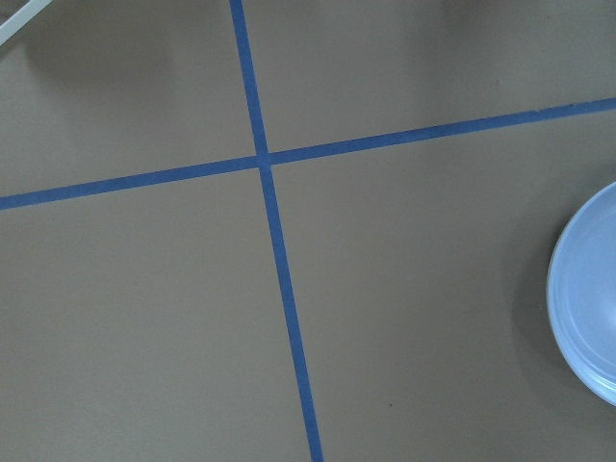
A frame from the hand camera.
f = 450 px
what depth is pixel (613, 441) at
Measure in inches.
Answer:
It's 14.5 in away.
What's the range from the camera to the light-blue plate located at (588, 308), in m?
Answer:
It's about 0.370 m away.
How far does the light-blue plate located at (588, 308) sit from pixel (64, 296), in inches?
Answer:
Close to 17.2 in.
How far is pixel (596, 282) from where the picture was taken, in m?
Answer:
I'd say 0.369 m.
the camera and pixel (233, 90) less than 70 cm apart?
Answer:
yes
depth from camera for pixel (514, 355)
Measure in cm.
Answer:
It's roughly 36.9 cm from the lens.
